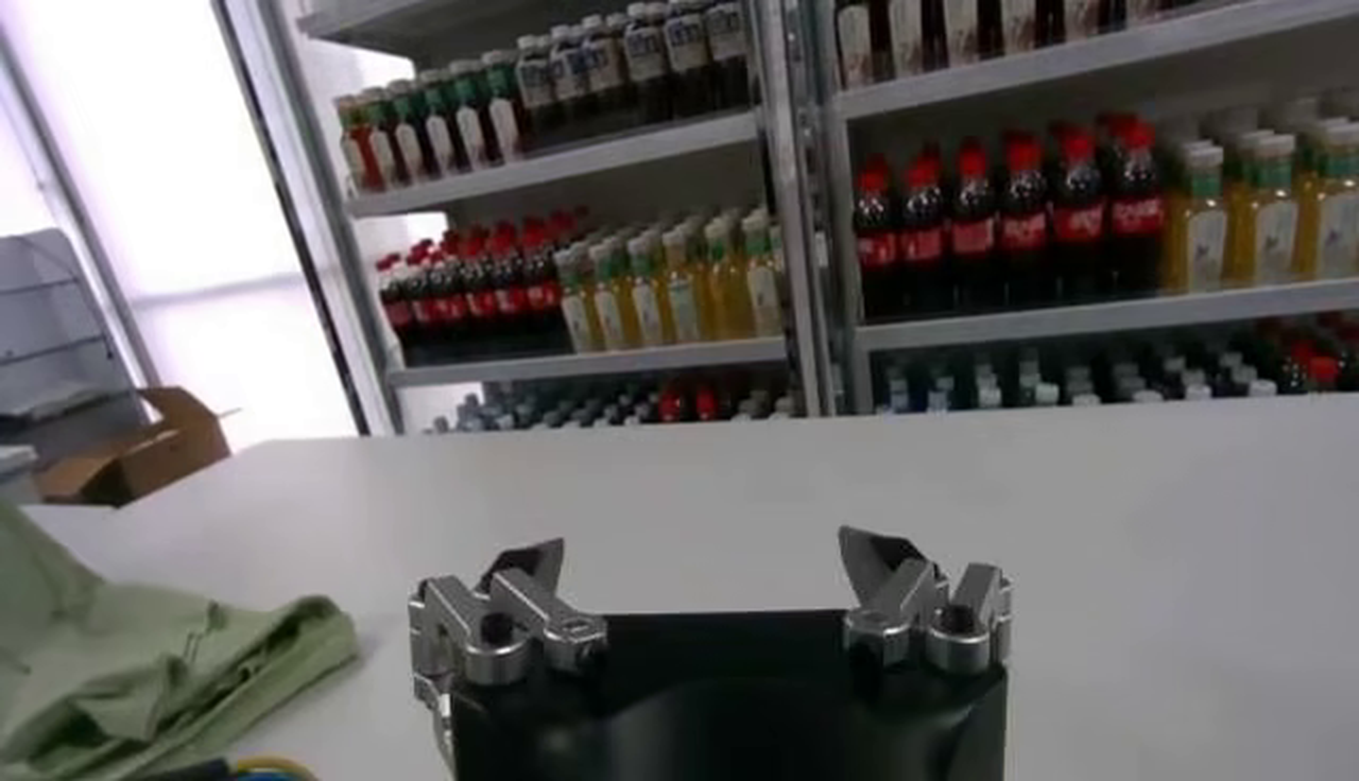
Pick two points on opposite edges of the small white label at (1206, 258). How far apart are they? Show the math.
Actual size ≈ 10.4 cm
Edges: (1206, 213), (1206, 289)
Size in the image = 289 - 213 = 76 px
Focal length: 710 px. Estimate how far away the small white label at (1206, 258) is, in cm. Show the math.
Distance from the camera = focal length × actual size / size in the image = 710 × 10.4 / 76 = 97.2 cm
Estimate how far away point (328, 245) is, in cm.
228.4
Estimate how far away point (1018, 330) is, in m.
1.050
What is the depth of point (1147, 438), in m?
0.500
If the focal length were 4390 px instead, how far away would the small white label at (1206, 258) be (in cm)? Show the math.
Distance from the camera = focal length × actual size / size in the image = 4390 × 10.4 / 76 = 600.7 cm
